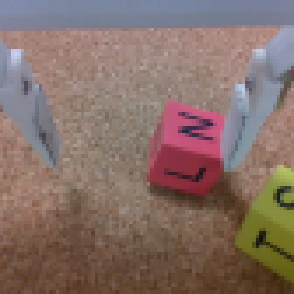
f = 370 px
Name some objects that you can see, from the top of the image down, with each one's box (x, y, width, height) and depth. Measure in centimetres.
- red letter block: [147, 102, 77, 94], 18.1 cm
- yellow letter block: [234, 164, 60, 120], 16.5 cm

